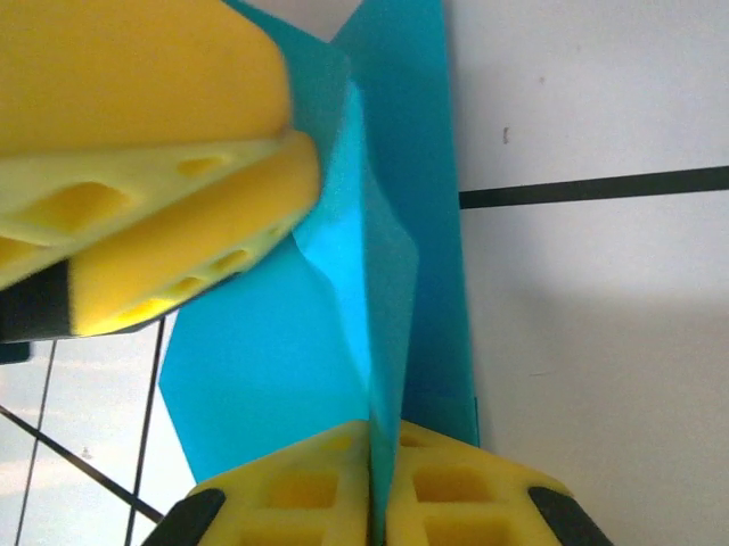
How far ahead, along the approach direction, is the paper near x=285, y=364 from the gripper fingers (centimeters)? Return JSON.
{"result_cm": 3}
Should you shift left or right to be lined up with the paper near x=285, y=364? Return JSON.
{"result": "left"}
